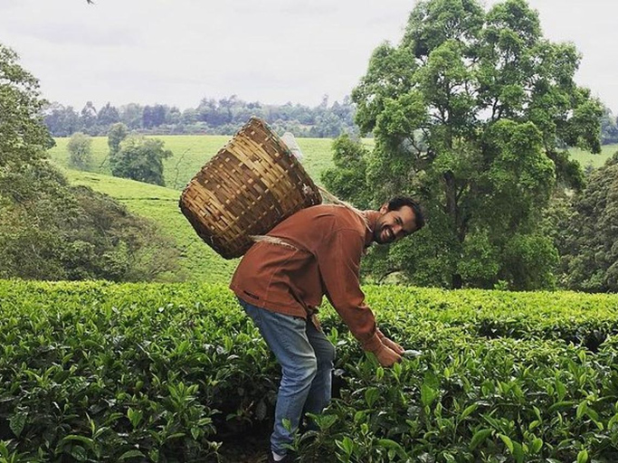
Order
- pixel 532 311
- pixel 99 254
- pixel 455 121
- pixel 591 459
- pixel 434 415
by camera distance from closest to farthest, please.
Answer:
pixel 591 459 → pixel 434 415 → pixel 532 311 → pixel 455 121 → pixel 99 254

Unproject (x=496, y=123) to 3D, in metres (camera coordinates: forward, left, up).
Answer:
(18.53, -5.39, 3.11)

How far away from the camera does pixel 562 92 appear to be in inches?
766

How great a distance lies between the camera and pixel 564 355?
3779 mm

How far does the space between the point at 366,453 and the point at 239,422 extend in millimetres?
1384

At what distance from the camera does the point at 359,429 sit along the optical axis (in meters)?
2.81

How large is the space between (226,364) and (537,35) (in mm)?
19496

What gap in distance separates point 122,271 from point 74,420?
83.1ft

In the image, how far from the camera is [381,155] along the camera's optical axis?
19182 mm

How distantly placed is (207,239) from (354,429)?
1158 millimetres

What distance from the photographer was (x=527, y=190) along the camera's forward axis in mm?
18680

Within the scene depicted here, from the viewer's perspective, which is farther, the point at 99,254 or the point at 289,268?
the point at 99,254

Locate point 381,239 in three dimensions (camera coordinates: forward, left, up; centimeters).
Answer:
(314, -35, -4)

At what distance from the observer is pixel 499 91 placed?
63.8 ft

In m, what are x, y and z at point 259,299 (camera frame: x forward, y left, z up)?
(3.05, 0.23, -0.32)

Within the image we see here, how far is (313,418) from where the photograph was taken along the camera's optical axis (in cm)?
292

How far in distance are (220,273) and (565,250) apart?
18.6 metres

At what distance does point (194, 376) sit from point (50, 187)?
16462 mm

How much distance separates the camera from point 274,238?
10.1 feet

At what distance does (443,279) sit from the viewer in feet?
61.1

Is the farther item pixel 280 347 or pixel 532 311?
pixel 532 311

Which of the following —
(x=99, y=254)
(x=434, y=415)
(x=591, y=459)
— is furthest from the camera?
(x=99, y=254)

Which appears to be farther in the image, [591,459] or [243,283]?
[243,283]
